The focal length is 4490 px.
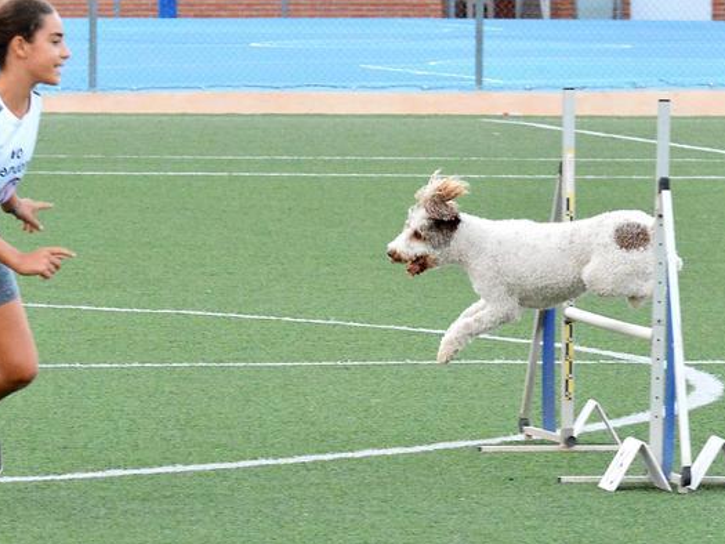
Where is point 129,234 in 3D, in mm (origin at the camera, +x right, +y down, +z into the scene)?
(-1455, -237, 27946)

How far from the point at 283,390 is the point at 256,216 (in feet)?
39.1

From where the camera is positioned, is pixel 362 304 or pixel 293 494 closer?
pixel 293 494

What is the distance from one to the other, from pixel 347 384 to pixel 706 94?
28.7 m

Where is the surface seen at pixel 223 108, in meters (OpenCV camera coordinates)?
(-1.44, -1.69, 46.21)

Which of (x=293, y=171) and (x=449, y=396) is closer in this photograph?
(x=449, y=396)

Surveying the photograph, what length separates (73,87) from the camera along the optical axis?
4763cm

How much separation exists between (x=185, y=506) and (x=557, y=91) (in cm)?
3313

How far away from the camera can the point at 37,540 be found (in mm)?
12659

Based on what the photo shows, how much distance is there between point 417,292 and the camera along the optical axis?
23.4m

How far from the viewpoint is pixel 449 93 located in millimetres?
46278

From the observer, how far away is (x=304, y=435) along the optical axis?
624 inches

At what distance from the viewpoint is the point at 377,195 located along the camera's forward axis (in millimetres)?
31902

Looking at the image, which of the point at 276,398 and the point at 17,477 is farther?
the point at 276,398

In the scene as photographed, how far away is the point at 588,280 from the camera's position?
14.6 metres

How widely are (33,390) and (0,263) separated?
14.9 feet

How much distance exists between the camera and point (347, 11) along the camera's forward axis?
222 ft

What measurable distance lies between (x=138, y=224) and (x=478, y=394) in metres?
11.6

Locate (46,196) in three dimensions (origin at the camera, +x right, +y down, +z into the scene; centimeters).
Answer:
(-223, -53, 3163)

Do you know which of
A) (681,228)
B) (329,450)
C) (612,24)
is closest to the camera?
(329,450)

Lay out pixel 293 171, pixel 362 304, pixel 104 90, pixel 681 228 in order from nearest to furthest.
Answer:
pixel 362 304, pixel 681 228, pixel 293 171, pixel 104 90

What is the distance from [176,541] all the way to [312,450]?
271cm

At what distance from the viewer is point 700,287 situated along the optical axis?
2356 cm
